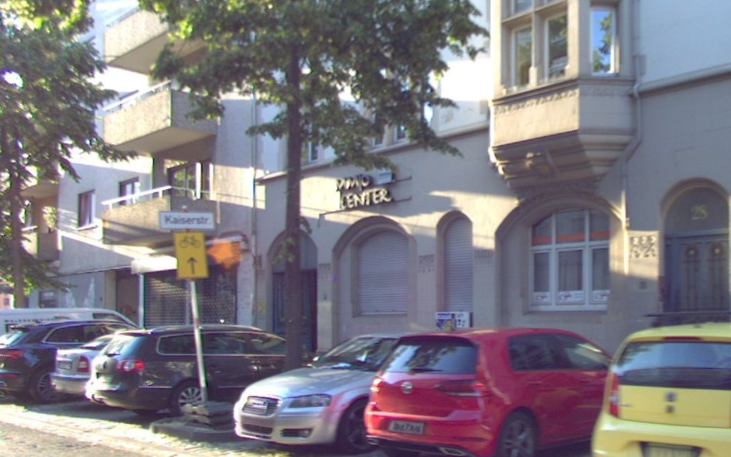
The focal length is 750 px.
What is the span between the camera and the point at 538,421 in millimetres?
7175

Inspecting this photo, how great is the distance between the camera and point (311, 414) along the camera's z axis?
840 centimetres

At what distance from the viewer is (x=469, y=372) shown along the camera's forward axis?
22.9 feet

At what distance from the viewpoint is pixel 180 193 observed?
23.3 meters

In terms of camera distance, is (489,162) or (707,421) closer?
(707,421)

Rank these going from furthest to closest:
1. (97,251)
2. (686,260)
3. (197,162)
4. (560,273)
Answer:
(97,251)
(197,162)
(560,273)
(686,260)

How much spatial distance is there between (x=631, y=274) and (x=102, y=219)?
22665mm

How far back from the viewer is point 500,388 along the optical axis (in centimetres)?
695

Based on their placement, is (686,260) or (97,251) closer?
(686,260)

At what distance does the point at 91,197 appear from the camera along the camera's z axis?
31.5m

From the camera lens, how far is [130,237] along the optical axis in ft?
81.4

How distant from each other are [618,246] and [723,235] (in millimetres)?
1982

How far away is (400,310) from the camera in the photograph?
1778 centimetres

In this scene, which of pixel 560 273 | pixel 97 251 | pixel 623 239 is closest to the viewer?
pixel 623 239

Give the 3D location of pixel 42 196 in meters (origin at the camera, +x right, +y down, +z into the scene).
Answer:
(-13.72, -1.20, 35.77)

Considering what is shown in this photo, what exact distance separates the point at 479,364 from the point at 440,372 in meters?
0.38

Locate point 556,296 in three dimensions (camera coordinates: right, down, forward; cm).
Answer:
(375, 128, 1441)

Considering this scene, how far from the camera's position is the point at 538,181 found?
46.4 ft

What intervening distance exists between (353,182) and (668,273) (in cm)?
866

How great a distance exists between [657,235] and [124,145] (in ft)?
59.8

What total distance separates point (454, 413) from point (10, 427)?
29.9ft

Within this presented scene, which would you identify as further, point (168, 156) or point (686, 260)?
point (168, 156)

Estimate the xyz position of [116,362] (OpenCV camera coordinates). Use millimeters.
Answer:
(-3760, 2030, 12228)
